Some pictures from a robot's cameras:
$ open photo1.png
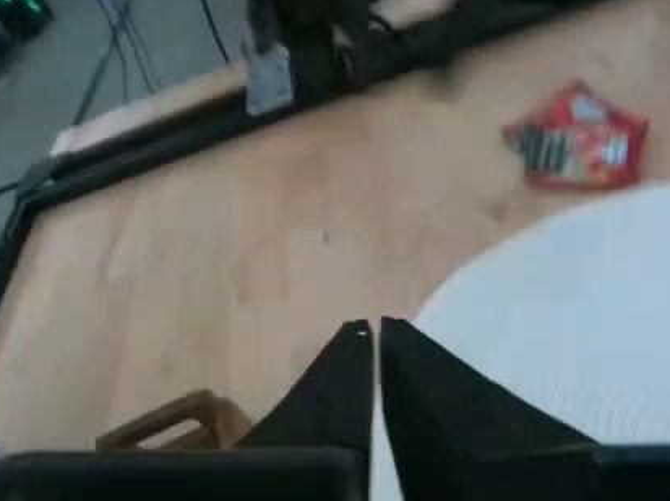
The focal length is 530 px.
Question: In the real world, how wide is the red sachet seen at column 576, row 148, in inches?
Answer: 3.9 inches

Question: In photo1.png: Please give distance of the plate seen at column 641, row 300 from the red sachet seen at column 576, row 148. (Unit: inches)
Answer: 5.0 inches

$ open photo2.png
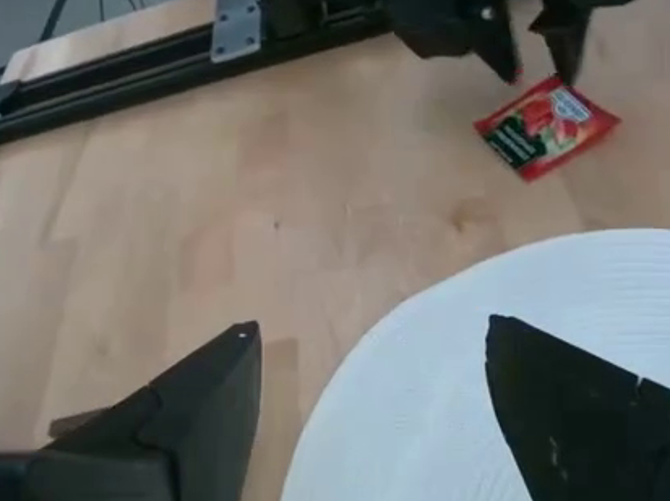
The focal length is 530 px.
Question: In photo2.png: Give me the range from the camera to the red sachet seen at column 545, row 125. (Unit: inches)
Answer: 14.2 inches

